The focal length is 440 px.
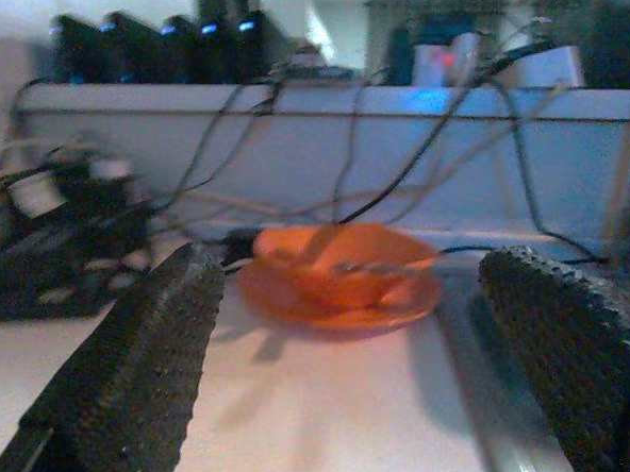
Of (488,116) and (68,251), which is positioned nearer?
(68,251)

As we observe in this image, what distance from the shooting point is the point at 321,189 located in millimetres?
603

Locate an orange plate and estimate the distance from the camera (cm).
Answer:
[337,317], 40.5 cm

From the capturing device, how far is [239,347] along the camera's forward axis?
366mm

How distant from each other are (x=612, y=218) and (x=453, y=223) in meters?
0.20

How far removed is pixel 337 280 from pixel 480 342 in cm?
14.0

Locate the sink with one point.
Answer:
[515, 390]

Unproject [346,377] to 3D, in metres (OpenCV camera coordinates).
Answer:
(0.024, 0.107, 0.323)

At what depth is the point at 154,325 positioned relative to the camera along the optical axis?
0.07 m

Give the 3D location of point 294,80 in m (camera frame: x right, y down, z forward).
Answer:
(-0.026, -0.197, 0.538)

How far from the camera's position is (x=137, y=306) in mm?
73

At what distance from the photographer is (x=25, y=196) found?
522mm

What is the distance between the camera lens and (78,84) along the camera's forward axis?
0.67 metres

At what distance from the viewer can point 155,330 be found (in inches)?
2.72

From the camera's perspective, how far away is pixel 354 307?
0.42m

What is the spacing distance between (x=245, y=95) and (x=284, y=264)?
28.1cm

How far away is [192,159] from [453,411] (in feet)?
1.60

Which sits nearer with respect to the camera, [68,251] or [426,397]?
[426,397]
